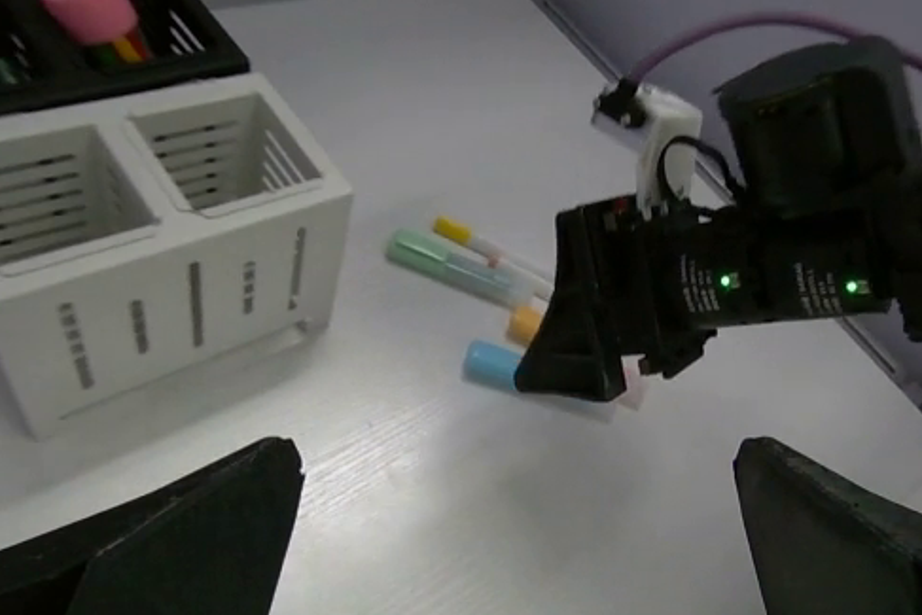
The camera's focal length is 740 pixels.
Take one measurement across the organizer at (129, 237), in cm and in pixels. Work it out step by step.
Actual size ≈ 14.9 cm
Edges: (96, 103), (196, 362)
Size in the image = √((196 − 96)² + (362 − 103)²) = 278 px
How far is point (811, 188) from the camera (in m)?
0.315
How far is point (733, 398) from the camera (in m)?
0.618
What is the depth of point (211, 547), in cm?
11.2
